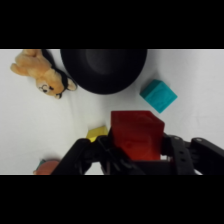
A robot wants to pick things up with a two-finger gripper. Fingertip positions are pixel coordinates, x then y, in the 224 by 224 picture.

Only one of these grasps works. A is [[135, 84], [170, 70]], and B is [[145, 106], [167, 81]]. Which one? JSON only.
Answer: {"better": "B", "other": "slips"}

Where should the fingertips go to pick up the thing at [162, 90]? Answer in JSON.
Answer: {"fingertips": [[145, 108], [166, 79]]}

